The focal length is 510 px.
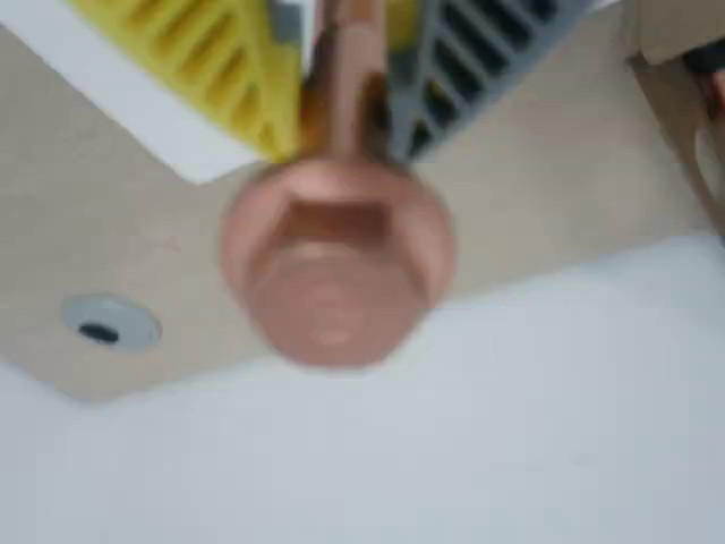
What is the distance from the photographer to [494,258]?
1.167ft

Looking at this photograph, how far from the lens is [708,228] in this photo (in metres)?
0.34

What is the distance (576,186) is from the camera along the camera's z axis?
0.32 metres

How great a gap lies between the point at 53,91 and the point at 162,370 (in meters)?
0.25

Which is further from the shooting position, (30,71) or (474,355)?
(474,355)

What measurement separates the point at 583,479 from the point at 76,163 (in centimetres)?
37.0

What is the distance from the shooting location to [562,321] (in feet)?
1.20

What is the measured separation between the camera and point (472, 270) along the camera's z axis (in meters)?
0.36

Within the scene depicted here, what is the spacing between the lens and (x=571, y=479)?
33.0cm

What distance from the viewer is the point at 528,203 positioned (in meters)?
0.33

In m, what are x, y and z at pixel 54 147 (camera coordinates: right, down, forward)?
(-0.175, -0.069, 0.306)

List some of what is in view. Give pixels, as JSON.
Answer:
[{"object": "bolt", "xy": [337, 266]}]

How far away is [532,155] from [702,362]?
0.542ft

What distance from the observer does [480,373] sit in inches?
14.86

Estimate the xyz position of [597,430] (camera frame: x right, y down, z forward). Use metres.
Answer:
(0.159, 0.106, 0.333)

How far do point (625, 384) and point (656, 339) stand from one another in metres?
0.04

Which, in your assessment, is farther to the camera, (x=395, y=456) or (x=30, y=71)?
(x=395, y=456)
